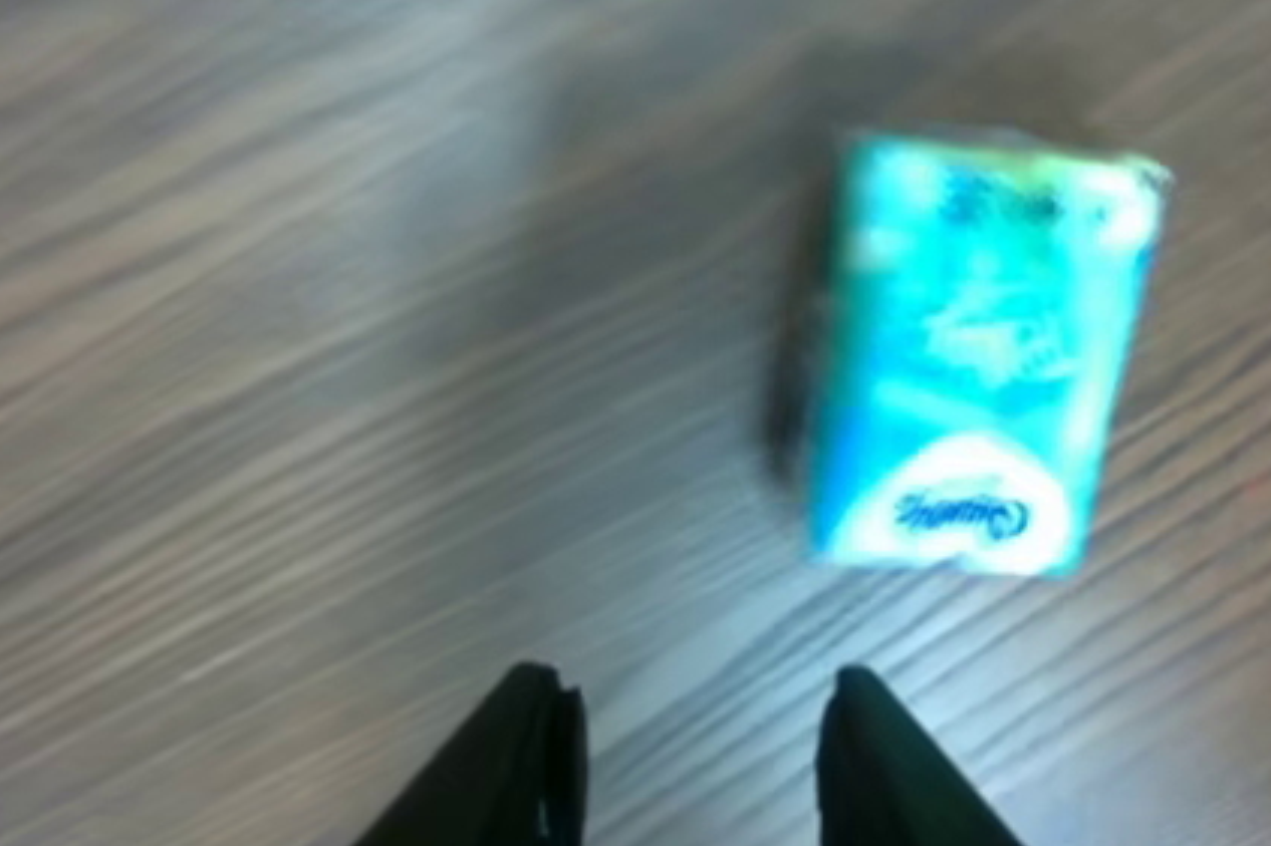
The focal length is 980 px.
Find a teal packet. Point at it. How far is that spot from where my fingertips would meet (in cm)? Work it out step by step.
Where the fingertips would meet: pixel (671, 718), depth ≈ 9.5 cm
Teal packet: pixel (995, 233), depth ≈ 15.6 cm
Ahead = object depth - fingertip depth = 15.6 - 9.5 = 6.1 cm
Right of the fingertips ≈ 5.1 cm
Down from the fingertips ≈ -5.6 cm
Straight-line distance = √(ahead² + right² + down²) = √(6.1² + 5.1² + (-5.6)²) = 9.7 cm
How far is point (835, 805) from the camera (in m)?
0.085
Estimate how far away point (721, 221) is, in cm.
17.9
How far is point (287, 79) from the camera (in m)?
0.165
